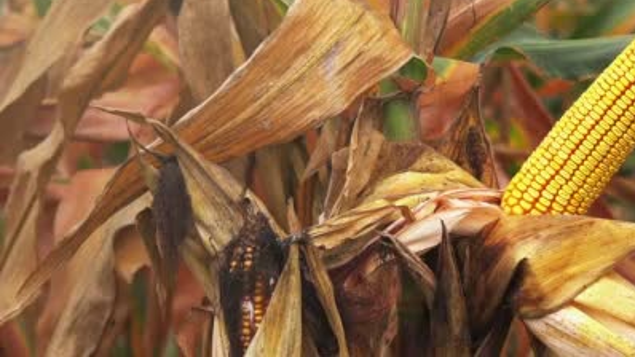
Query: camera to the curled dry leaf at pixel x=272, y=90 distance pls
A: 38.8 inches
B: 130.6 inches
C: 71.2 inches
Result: A: 38.8 inches
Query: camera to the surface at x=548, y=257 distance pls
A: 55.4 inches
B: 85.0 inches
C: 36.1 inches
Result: C: 36.1 inches
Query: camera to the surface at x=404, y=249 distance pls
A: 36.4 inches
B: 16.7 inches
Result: A: 36.4 inches
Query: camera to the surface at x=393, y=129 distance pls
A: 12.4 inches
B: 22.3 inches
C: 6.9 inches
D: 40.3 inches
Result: D: 40.3 inches
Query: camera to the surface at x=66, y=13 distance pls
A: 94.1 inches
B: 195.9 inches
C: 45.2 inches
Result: C: 45.2 inches
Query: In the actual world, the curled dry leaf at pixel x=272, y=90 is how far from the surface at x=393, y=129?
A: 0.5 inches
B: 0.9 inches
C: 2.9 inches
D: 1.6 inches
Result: C: 2.9 inches
